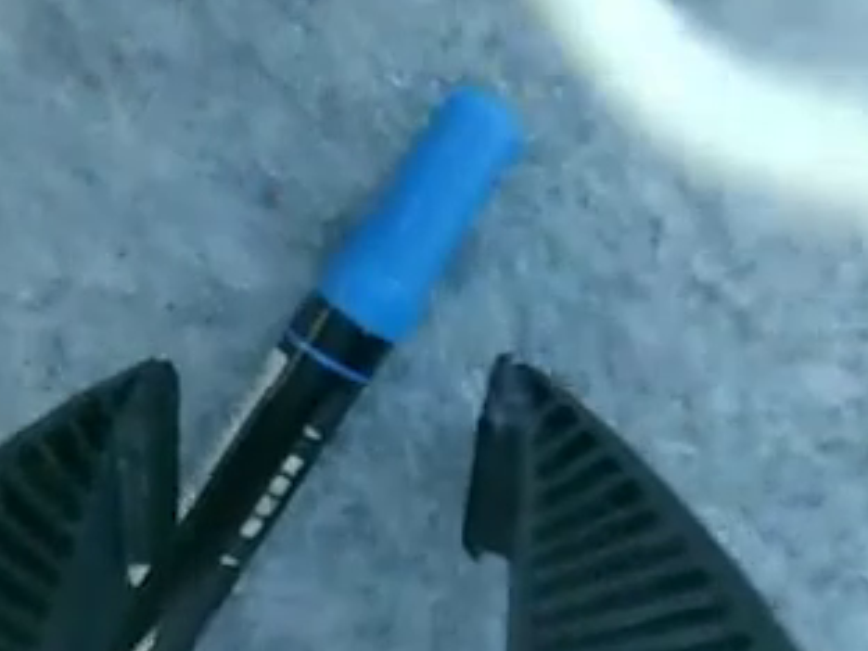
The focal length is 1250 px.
The actual length of the blue cap at pixel (385, 251) is close to 3 centimetres.
The estimated depth of the blue cap at pixel (385, 251) from the camera is 12 centimetres.
